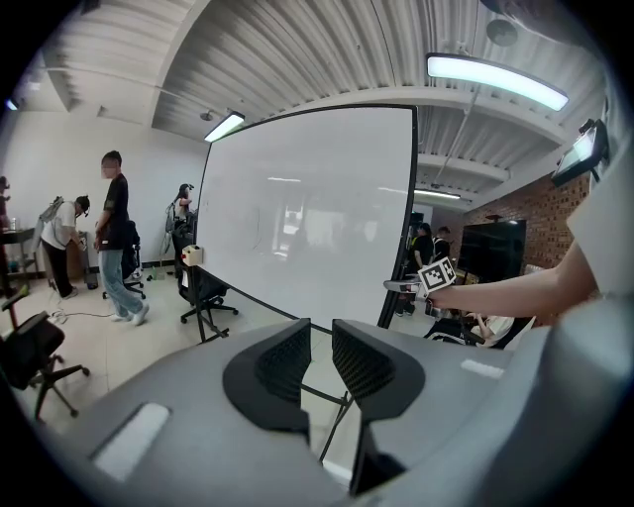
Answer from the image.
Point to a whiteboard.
(306, 207)
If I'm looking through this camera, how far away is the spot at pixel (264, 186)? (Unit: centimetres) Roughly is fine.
60 centimeters
